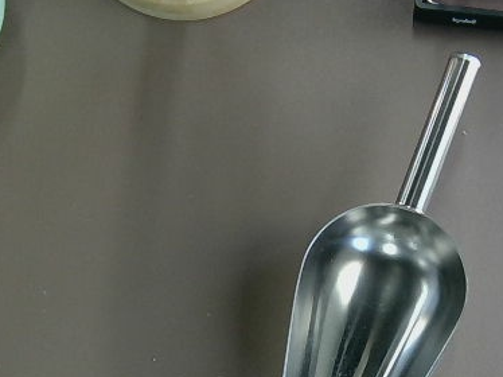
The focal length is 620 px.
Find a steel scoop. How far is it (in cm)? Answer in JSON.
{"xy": [382, 287], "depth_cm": 37.5}
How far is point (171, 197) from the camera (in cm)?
40.3
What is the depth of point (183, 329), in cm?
39.4
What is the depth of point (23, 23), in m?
0.416
